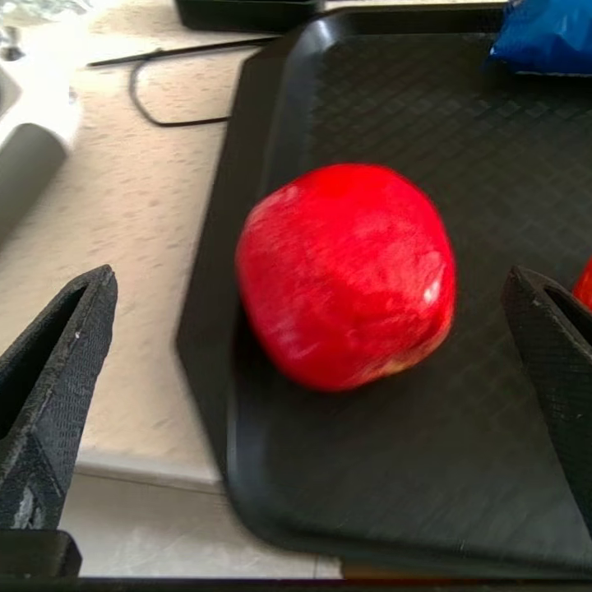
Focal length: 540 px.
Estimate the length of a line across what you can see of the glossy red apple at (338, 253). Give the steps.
Real span: about 8.0 cm
Endpoints: (308, 173), (385, 376)
Span in pixels = sqrt((385 - 308)^2 + (376 - 173)^2) = 217 px
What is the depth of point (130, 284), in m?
0.29
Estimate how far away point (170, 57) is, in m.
0.36
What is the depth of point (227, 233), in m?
0.25
